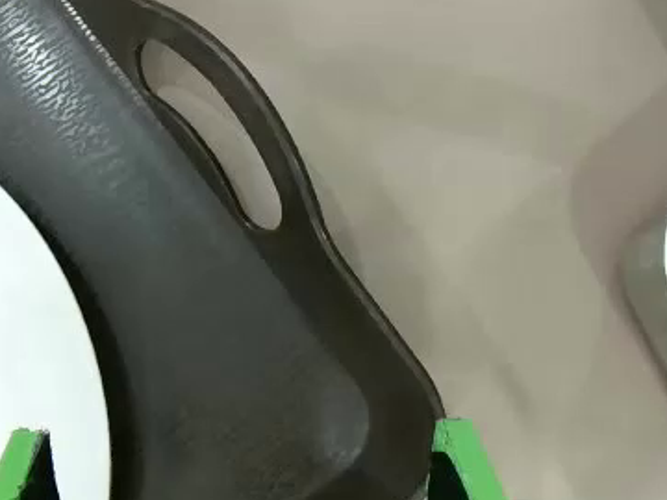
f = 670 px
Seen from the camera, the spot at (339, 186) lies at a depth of 24.5 centimeters.
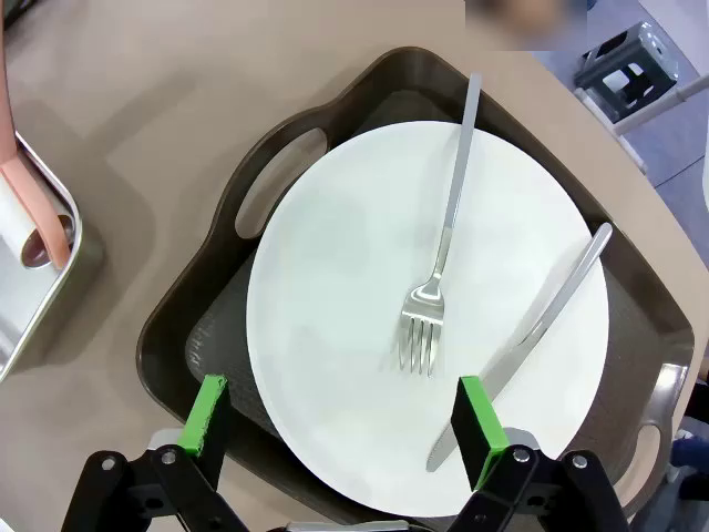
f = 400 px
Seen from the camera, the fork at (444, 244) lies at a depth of 24.8 centimeters.
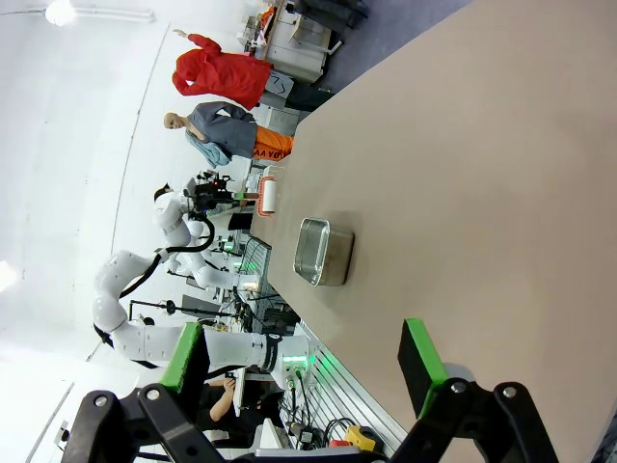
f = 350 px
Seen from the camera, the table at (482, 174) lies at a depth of 36.1 centimeters.
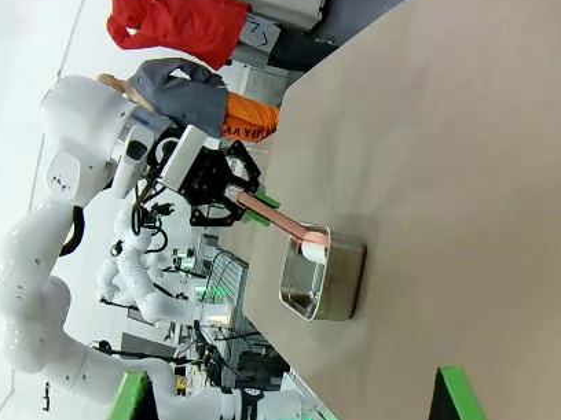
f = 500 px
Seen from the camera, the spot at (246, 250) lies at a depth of 225.5 centimeters.
